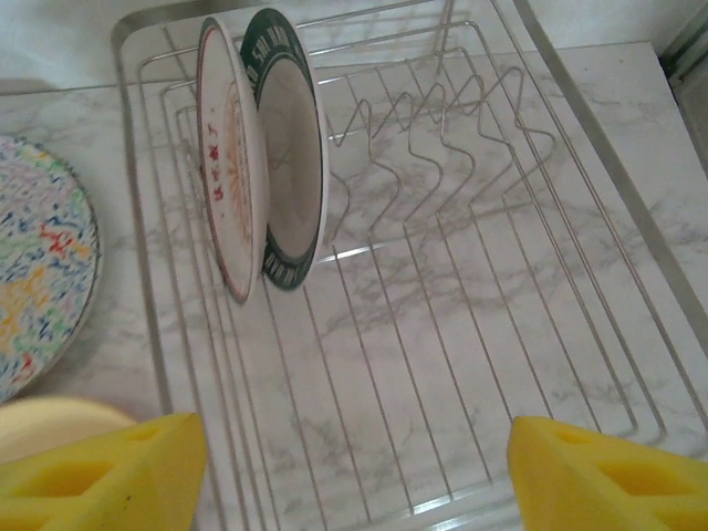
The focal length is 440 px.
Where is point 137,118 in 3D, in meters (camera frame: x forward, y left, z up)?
(0.413, 0.206, 0.144)

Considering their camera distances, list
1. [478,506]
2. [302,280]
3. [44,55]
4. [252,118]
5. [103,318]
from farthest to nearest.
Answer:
[44,55]
[103,318]
[478,506]
[302,280]
[252,118]

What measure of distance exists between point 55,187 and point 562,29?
1.632ft

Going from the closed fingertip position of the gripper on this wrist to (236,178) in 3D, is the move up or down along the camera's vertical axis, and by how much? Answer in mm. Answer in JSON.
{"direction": "up", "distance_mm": 102}

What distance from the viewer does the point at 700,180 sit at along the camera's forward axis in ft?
1.353

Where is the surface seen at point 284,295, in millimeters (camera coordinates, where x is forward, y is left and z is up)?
(367, 58, -23)

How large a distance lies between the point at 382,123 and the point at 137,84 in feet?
0.783

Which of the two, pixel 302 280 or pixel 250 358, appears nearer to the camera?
pixel 302 280

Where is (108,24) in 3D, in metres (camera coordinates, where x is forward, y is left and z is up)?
(0.361, 0.205, 0.205)

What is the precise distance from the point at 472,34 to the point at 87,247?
39.9 cm

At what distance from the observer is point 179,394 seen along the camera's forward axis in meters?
0.340

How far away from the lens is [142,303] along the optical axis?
0.360 meters

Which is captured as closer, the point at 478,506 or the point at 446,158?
the point at 478,506

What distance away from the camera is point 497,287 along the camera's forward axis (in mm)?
375

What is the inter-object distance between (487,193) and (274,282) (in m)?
0.214

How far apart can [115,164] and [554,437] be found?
1.405ft

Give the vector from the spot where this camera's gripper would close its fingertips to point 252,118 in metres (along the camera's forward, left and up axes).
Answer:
(0.124, 0.051, 0.111)

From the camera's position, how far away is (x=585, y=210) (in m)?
0.399

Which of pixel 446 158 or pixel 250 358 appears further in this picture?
pixel 446 158

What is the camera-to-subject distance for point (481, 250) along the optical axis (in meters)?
0.384

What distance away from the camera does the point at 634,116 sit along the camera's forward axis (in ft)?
1.416

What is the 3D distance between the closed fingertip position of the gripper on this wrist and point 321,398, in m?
0.260

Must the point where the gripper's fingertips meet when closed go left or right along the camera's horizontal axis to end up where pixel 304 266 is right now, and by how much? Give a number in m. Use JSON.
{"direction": "left", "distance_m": 0.031}

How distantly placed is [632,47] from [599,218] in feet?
0.691

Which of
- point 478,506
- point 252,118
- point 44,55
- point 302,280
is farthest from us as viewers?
point 44,55

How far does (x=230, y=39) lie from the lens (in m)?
0.219

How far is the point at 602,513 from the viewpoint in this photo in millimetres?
60
